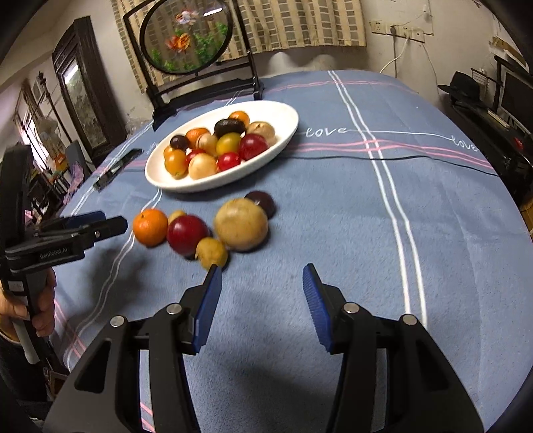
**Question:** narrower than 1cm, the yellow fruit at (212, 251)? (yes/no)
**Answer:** no

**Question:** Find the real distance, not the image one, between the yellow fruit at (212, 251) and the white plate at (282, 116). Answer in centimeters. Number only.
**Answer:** 25.3

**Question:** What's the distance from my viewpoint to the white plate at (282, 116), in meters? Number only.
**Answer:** 0.308

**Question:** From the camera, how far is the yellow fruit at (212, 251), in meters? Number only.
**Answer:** 0.163

